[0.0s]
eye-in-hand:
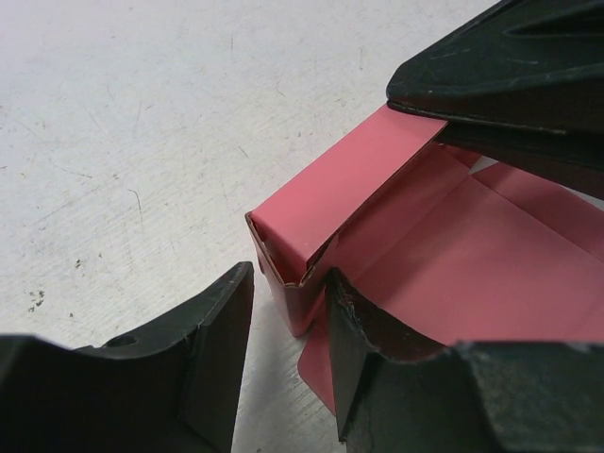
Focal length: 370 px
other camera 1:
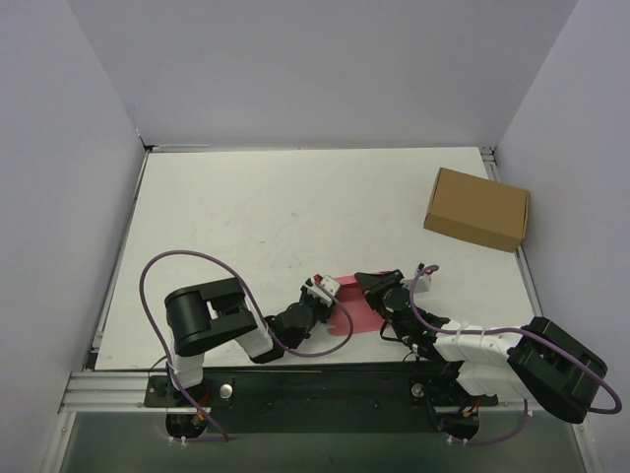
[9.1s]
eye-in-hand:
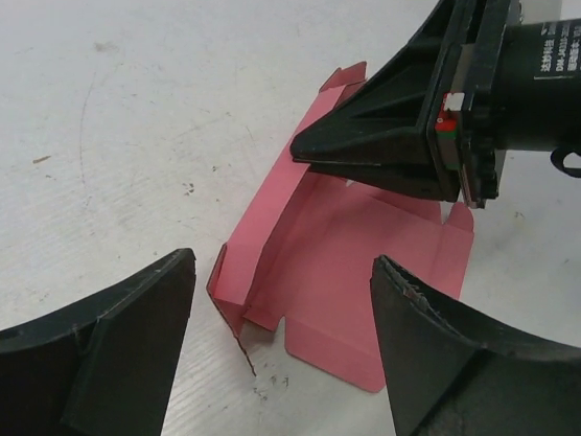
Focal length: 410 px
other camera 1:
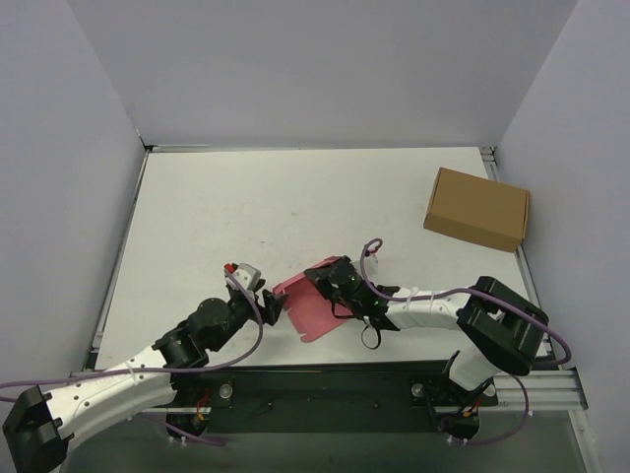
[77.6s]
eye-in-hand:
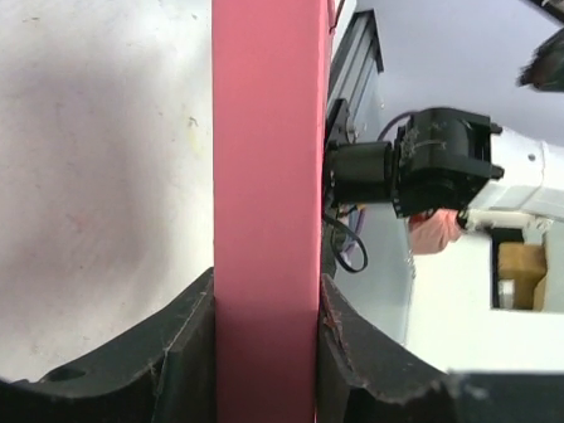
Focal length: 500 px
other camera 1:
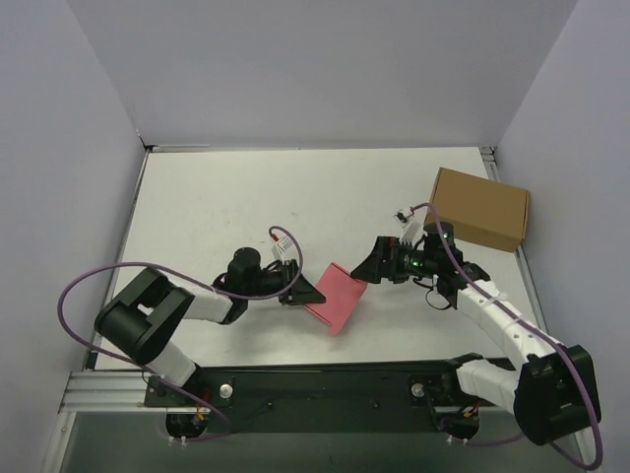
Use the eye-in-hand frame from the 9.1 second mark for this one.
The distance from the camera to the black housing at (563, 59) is 6.2 inches.
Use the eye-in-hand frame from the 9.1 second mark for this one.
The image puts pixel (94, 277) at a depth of 10.4 inches.
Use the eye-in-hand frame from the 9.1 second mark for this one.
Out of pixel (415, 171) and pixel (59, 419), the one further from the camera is pixel (415, 171).
